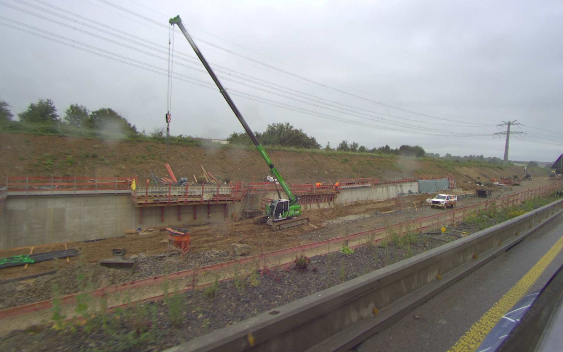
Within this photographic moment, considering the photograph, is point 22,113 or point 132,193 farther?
point 22,113

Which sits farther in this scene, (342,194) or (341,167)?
(341,167)

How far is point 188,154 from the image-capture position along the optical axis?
4067cm

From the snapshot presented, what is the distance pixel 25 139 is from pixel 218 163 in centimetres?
2134

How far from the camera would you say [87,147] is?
34.0 m

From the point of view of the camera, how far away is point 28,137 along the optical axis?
3149 cm

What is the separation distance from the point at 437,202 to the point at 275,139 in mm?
35400

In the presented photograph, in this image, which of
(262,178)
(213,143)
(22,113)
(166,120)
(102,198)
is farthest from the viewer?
(22,113)

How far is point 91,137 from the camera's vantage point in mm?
36139

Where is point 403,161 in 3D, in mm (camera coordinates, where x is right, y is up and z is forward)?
(33327, 2912, 77132)

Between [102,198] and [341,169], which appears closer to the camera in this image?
[102,198]

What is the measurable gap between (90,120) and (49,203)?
38547 mm

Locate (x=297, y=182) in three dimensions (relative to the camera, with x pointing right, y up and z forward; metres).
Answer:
(3.12, -1.54, 45.44)

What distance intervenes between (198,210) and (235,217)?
4515 millimetres

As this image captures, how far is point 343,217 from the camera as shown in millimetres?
33734

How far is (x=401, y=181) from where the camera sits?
61.4m

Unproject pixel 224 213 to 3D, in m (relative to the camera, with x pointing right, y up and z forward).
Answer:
(-6.28, -4.70, 34.35)

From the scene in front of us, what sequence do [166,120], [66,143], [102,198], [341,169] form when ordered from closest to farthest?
[166,120] → [102,198] → [66,143] → [341,169]

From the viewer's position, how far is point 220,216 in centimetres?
3405

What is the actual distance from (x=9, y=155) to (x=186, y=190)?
1735 centimetres

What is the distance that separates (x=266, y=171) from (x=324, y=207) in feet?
34.2

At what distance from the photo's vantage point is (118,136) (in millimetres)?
38064

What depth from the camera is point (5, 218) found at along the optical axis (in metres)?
23.0
